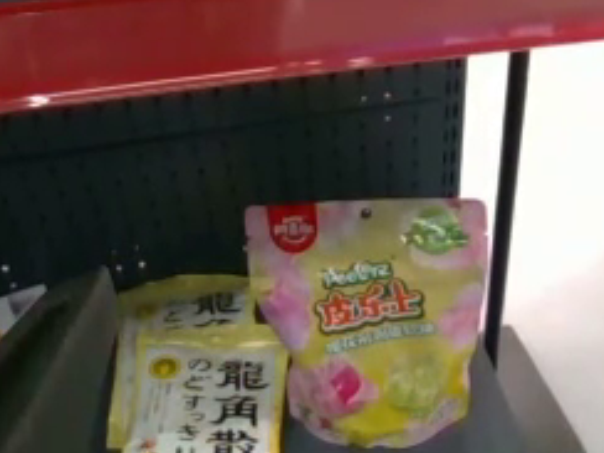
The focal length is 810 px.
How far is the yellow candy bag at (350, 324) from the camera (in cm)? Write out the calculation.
Physical size ≈ 15.4 cm
Endpoints: (274, 327), (479, 320)
Size in pixels = √((479 - 274)² + (327 - 320)²) = 205 px
Depth = focal length · physical size / size in pixels = 810 · 15.4 / 205 = 60.8 cm
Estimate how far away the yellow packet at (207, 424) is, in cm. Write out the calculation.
Physical size ≈ 11.8 cm
Endpoints: (135, 421), (281, 429)
Size in pixels = √((281 - 135)² + (429 - 421)²) = 146 px
Depth = focal length · physical size / size in pixels = 810 · 11.8 / 146 = 65.5 cm
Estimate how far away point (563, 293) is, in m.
1.49
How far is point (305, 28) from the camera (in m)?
0.33
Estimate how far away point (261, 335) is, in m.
0.73
